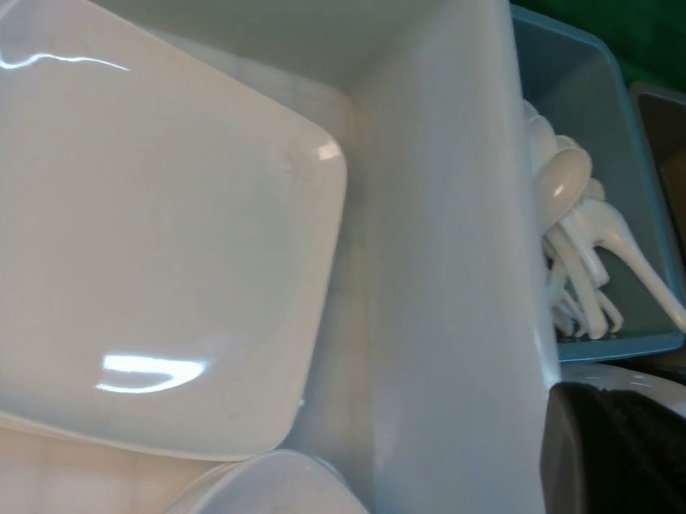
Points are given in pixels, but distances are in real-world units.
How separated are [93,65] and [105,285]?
130 millimetres

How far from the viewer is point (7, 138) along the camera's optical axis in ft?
1.126

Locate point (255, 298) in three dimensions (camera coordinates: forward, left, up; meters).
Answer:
(0.396, 0.054, -0.025)

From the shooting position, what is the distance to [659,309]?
0.542m

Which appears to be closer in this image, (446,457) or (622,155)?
(446,457)

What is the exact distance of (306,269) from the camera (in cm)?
41.8

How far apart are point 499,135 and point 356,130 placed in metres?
0.145

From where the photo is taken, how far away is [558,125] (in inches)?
25.56

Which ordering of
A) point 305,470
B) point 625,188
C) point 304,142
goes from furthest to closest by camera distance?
1. point 625,188
2. point 304,142
3. point 305,470

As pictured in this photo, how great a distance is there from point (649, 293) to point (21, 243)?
0.478 metres

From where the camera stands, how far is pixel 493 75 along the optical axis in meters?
0.403

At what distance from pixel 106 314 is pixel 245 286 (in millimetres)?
83

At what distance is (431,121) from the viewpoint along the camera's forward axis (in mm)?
433

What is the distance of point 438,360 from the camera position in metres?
0.402

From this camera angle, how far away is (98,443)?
320 mm

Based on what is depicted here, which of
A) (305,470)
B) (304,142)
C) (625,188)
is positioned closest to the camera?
(305,470)

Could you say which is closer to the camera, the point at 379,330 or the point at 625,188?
the point at 379,330

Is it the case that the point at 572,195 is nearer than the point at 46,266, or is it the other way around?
the point at 46,266

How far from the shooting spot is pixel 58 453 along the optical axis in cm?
33.9

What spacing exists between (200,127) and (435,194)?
155 mm

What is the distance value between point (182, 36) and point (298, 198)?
0.458 ft

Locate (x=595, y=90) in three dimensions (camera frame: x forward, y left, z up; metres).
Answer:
(0.624, -0.245, 0.162)

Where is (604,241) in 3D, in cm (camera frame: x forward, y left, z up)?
(56.2, -22.9, 1.3)
